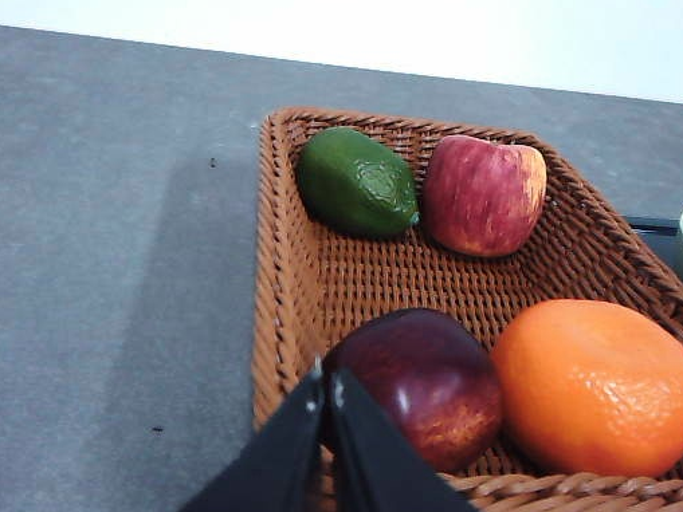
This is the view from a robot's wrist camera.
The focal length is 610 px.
is the spot at pixel (x=305, y=481) closer than 5 centimeters to the camera
=> no
Next: depth of the spot at pixel (x=489, y=54) minus depth of the spot at pixel (x=619, y=453). (in cm)
=> 52.1 centimeters
What's the extra depth of the spot at pixel (x=557, y=32) beyond the spot at pixel (x=112, y=418) (cm)?
=> 47.4 centimeters
I need to know if the spot at pixel (x=220, y=327) is closer than 41 centimeters to the camera.
=> yes
